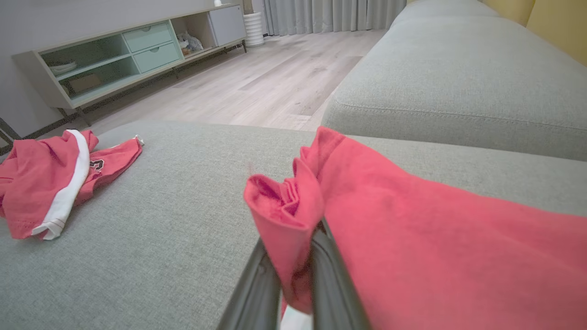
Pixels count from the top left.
Figure out whether the surface at column 372, row 60 or the surface at column 450, row 57 is nearer the camera. the surface at column 450, row 57
Is the surface at column 96, row 157 nearer the camera than the surface at column 196, row 211, or is it the reverse? the surface at column 196, row 211
Could you estimate how far the surface at column 349, row 119 is from the camera in metres? 0.47m
